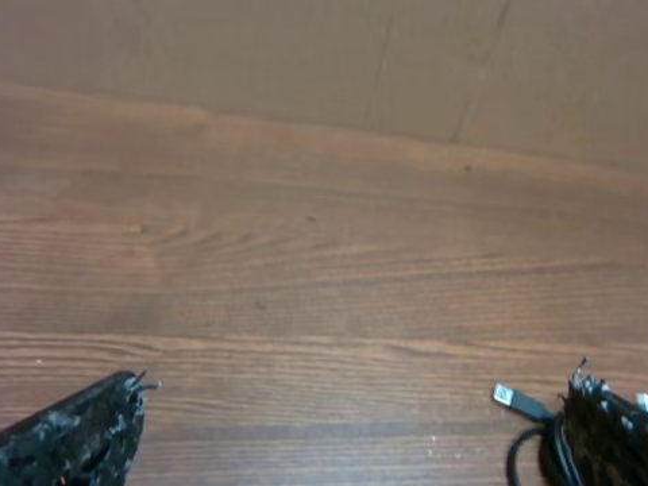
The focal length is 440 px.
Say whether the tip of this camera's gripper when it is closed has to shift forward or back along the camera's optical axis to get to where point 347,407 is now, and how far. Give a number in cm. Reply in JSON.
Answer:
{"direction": "forward", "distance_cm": 21.9}

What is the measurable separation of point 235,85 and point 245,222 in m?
0.245

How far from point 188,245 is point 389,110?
36.7 cm

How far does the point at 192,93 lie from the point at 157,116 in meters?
0.061

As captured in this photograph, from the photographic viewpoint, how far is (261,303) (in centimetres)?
37.2

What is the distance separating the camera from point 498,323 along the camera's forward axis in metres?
0.398

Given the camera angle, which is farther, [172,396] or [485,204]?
[485,204]

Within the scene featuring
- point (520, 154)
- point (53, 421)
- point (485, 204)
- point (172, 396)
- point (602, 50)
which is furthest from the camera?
point (520, 154)

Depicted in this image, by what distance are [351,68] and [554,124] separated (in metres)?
0.337

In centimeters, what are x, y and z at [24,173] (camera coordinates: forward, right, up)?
(44.6, -28.8, 6.7)

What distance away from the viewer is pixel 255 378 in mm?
320

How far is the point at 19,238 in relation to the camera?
383 millimetres

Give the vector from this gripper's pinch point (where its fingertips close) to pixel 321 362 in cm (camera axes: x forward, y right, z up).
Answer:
(24.3, -0.8, -5.8)

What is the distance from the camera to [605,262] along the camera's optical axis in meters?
0.497

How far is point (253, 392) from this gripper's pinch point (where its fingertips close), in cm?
23.5

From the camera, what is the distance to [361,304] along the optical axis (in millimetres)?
388

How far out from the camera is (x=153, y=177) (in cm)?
47.5

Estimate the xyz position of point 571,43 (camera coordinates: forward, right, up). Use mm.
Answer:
(581, 345, 278)

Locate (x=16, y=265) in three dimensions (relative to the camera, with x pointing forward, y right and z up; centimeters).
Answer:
(36.2, -24.0, -1.8)

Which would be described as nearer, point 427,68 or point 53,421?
point 53,421

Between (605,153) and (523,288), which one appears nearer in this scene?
(523,288)

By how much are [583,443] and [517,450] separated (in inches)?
10.37

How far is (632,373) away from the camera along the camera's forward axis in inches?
14.84

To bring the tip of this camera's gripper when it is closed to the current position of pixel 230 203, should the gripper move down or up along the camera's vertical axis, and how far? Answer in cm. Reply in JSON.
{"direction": "up", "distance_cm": 7.5}

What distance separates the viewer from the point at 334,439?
295mm

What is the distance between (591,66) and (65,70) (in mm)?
714

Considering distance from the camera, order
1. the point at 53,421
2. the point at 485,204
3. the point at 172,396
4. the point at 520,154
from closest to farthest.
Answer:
the point at 53,421
the point at 172,396
the point at 485,204
the point at 520,154
